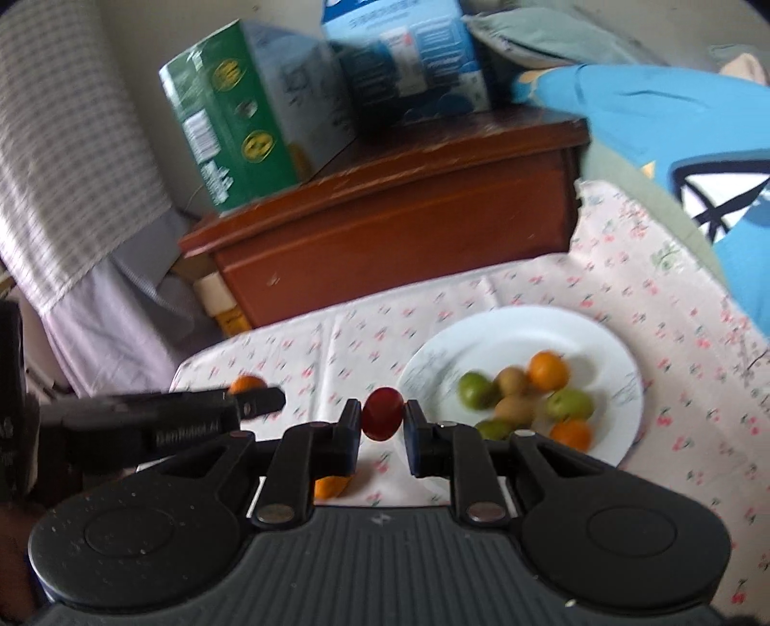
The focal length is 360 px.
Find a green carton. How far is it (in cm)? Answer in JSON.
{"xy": [258, 96], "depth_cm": 28.6}
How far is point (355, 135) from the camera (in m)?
0.564
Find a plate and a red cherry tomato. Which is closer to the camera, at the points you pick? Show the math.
Plate: at (495, 340), depth: about 32.4 cm
Red cherry tomato: at (383, 409), depth: about 13.9 cm
Depths: 13.9 < 32.4
Closer to the camera: red cherry tomato
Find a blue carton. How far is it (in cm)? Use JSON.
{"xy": [407, 57], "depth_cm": 44.0}
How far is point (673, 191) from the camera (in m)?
0.188
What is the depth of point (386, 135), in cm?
48.3
